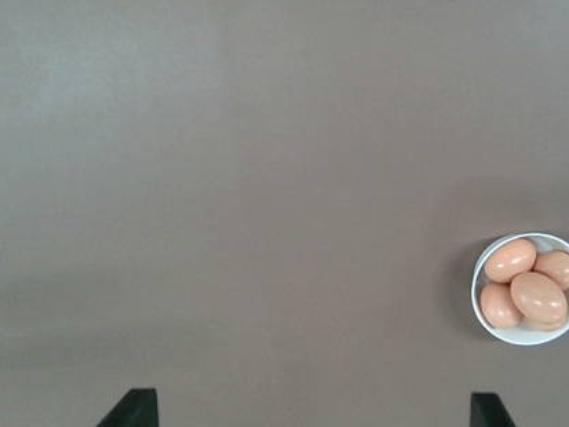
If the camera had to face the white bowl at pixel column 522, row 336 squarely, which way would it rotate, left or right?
right
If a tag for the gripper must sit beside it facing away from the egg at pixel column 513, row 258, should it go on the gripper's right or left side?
left
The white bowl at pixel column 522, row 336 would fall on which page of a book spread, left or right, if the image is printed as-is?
right
